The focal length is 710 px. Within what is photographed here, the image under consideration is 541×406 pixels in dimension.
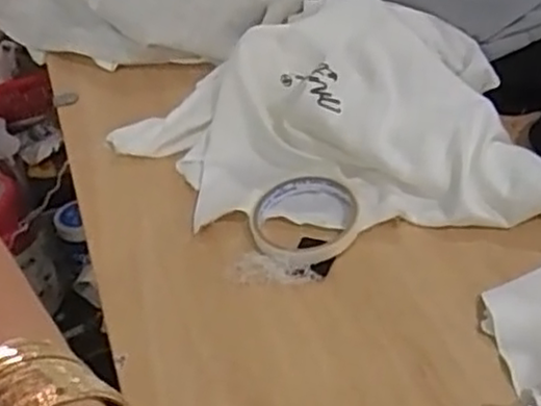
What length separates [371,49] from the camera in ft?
2.121

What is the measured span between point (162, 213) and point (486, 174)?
269mm

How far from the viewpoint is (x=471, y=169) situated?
0.568 m

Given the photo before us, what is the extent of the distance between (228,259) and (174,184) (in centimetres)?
11.5

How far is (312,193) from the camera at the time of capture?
602 millimetres

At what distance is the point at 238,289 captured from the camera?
54.0 centimetres

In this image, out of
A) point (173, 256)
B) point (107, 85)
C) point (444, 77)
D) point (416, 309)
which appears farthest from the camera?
point (107, 85)

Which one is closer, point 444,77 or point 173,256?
point 173,256

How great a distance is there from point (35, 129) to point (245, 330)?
773 mm

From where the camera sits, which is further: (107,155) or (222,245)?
(107,155)

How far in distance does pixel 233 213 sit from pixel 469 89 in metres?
0.244

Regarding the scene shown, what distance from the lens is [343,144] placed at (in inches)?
23.57

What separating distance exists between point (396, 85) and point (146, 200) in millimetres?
241

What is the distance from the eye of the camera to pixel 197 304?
52.8 cm

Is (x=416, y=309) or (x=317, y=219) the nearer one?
(x=416, y=309)

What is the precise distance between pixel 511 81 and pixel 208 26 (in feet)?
1.124

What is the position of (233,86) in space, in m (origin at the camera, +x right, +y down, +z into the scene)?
(-0.034, -0.107, 0.658)

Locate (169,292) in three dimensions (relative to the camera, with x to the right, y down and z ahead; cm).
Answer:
(-7.2, 6.4, 54.0)

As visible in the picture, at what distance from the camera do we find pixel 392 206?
22.62 inches

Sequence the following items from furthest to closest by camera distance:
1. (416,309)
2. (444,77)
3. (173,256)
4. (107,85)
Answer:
(107,85)
(444,77)
(173,256)
(416,309)

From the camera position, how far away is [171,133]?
0.672 m

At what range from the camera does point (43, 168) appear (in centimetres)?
113.2

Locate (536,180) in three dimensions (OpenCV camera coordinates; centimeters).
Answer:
(20.8, -1.7, 54.2)
